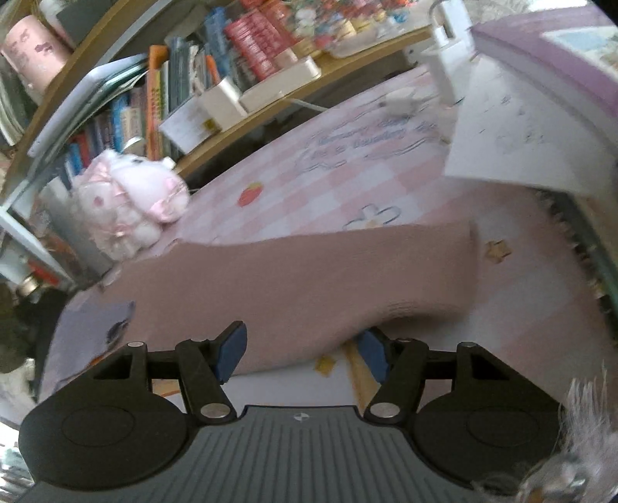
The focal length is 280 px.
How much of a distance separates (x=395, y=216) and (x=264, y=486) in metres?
0.193

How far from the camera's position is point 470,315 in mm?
134

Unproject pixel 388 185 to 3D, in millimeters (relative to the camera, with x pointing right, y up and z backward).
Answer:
(73, 59, -222)

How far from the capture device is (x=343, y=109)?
0.340 m

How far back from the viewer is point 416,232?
0.166 m

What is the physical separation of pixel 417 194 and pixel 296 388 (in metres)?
0.161

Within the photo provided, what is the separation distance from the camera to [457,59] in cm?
15.9

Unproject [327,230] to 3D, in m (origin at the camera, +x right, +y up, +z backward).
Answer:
(0.023, 0.022, -0.230)

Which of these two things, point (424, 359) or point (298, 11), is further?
point (298, 11)

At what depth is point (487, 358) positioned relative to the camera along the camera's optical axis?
0.071 meters

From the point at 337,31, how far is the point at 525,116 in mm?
338

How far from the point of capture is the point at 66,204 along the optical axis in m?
0.434

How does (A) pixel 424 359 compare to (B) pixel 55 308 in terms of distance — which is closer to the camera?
(A) pixel 424 359

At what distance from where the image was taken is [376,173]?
0.237 m

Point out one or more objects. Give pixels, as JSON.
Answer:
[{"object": "brown sleeve", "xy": [309, 283]}, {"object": "thick purple book", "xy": [549, 58]}]

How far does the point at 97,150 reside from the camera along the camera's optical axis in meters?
0.438

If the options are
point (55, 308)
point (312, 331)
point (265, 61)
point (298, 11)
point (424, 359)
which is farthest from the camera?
point (55, 308)

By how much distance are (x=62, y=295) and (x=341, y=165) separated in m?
0.895
